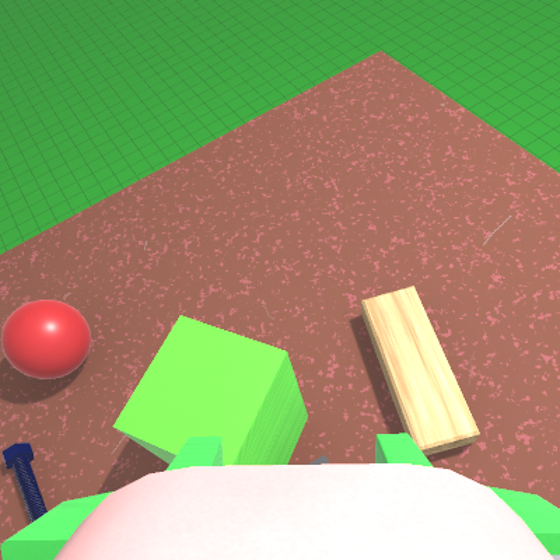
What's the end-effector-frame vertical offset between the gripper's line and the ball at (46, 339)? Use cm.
up by 1.2 centimeters
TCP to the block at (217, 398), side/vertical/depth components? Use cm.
left by 2.9 centimeters, up by 0.6 centimeters and forward by 3.6 centimeters
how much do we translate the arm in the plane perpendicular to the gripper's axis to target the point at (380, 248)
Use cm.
right by 4.9 centimeters and up by 5.5 centimeters
